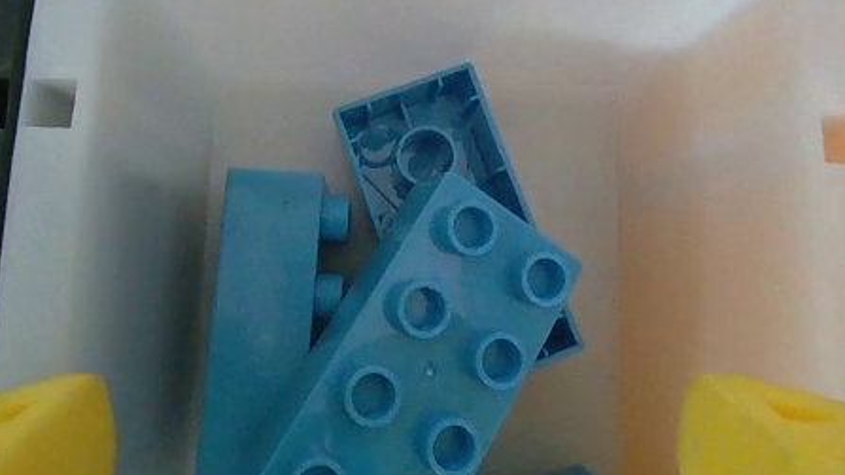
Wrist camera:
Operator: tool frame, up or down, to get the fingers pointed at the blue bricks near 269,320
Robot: down
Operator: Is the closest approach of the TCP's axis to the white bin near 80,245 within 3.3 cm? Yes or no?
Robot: no
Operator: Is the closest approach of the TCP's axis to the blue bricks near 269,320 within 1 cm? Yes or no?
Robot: no
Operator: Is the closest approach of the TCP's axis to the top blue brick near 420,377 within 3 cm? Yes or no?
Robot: yes
